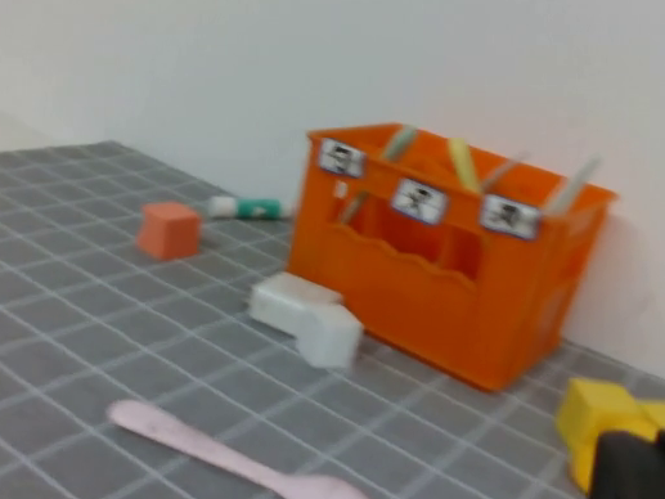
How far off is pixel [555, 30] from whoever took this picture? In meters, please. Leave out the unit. 0.608
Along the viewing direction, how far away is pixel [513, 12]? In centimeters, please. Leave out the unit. 62.3
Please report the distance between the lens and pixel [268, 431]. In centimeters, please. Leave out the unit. 44.3
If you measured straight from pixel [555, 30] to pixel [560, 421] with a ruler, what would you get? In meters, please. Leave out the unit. 0.299
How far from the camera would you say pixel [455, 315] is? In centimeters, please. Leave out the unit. 53.4
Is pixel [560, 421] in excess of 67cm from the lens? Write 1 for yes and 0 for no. 0
